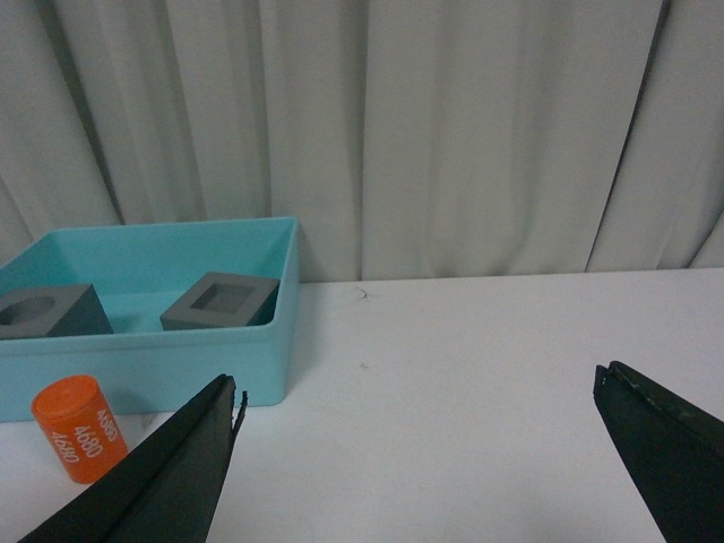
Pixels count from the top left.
How far is the orange cylinder at pixel (79, 430) from where the fingertips are? A rough figure will do. Don't use digits. Thirty-four centimetres
How much further along its pointing direction must the tool tip go to reach the level of the box at pixel (266, 341)? A rough figure will do. Don't use digits. Twenty-three centimetres
Operator check: the box at pixel (266, 341) left or right of TCP? Left
